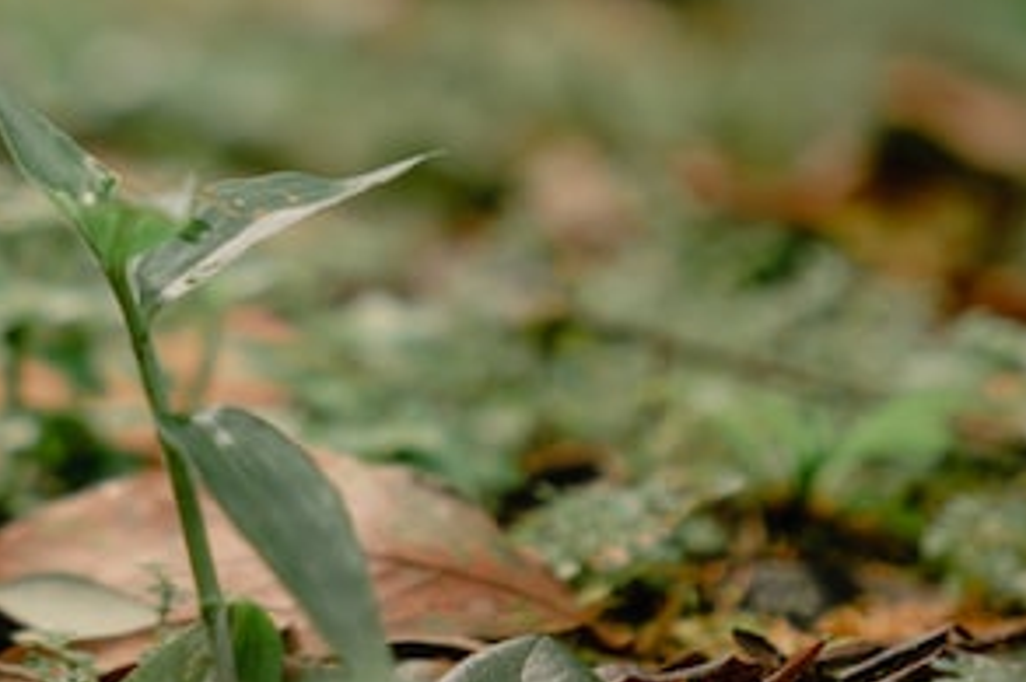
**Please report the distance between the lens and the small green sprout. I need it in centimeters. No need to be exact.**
39

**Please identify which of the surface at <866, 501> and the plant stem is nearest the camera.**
plant stem

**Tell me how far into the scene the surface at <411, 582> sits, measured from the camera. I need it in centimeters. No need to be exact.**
44

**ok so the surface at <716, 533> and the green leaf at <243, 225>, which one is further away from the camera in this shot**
surface at <716, 533>

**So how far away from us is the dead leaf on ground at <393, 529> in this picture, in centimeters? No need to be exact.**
45

